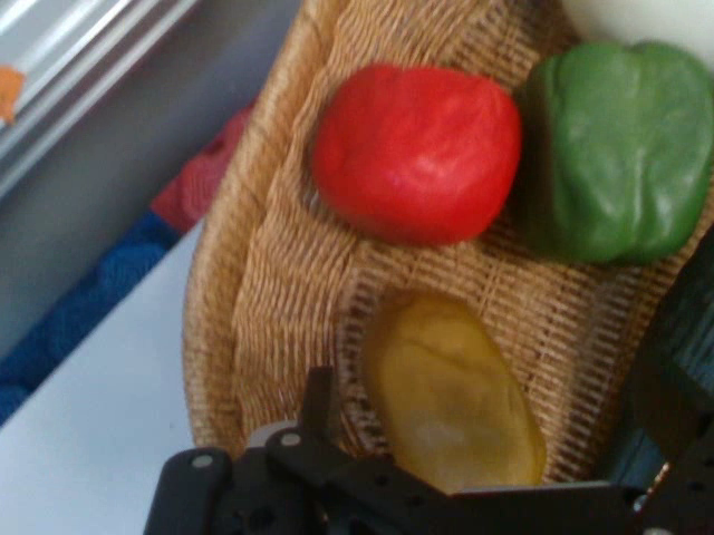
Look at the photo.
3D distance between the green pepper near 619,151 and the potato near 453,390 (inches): 3.9
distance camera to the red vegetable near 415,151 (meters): 0.230
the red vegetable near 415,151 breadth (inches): 2.9
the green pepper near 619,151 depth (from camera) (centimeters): 23.1
